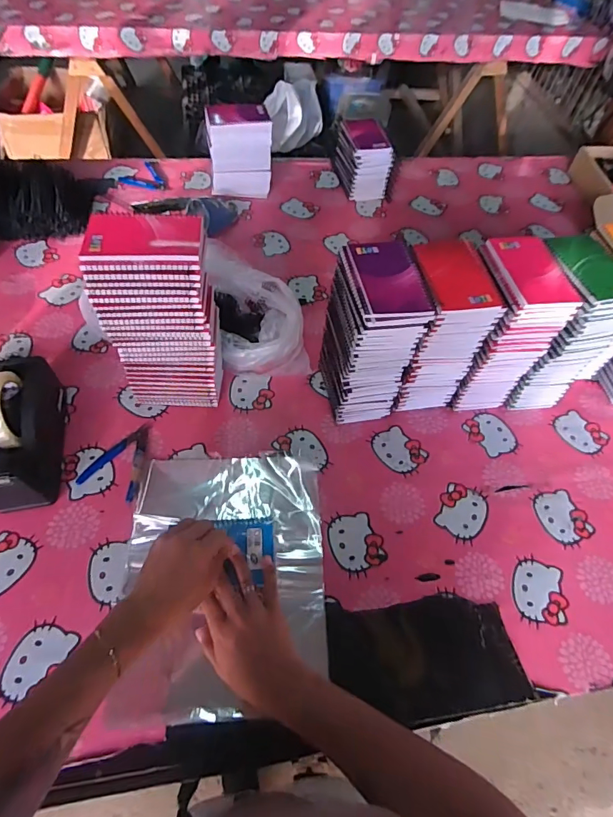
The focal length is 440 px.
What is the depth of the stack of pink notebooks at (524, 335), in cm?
67.5
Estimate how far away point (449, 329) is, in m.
0.619
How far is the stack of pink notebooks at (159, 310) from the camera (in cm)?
63.0
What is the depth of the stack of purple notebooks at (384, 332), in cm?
65.9
